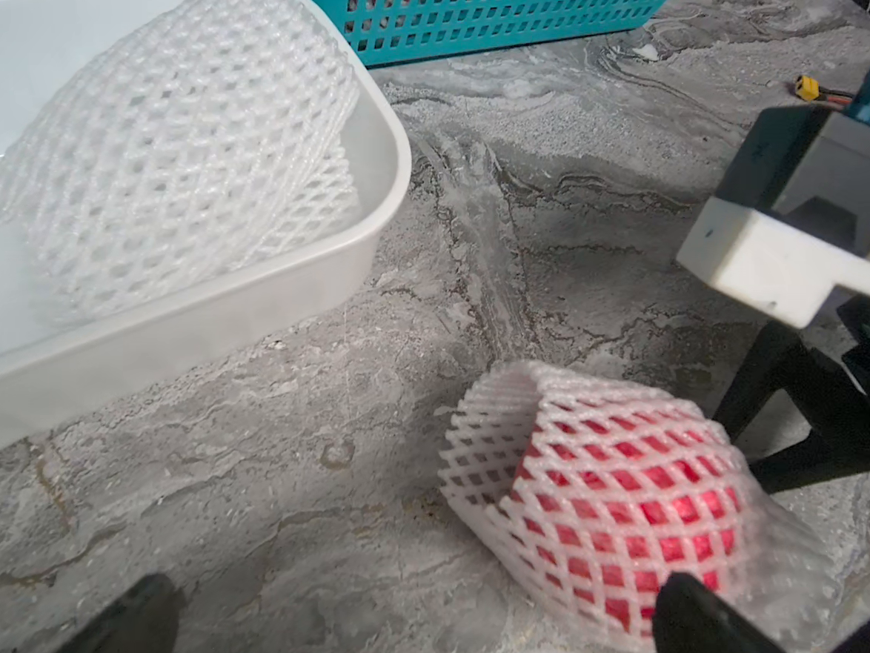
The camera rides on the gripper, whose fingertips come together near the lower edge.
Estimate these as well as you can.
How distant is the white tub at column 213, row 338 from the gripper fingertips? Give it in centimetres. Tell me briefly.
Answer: Something like 12.9 cm.
